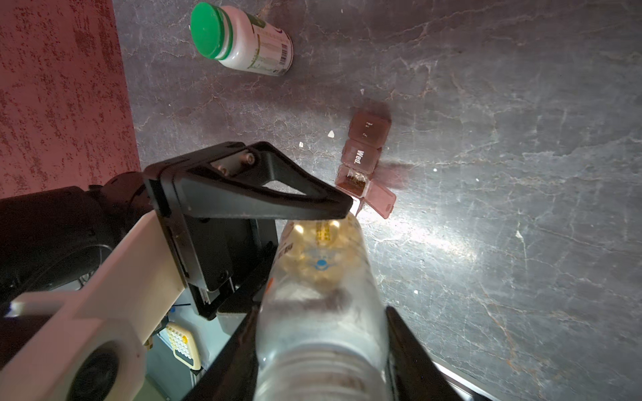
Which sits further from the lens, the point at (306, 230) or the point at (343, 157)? The point at (343, 157).
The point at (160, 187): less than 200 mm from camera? Yes
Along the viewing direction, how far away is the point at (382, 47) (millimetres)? It's roughly 232 mm from the lens.
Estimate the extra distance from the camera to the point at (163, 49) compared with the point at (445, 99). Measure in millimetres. My estimate is 185 mm.
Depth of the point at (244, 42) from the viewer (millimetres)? It's roughly 217 mm from the lens.
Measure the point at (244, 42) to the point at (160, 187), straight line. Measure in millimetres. Roughly 166 mm.
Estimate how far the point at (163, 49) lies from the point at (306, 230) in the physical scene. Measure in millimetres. ~476 mm
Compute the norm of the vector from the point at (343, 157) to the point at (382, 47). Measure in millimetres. Straight line: 112 mm.
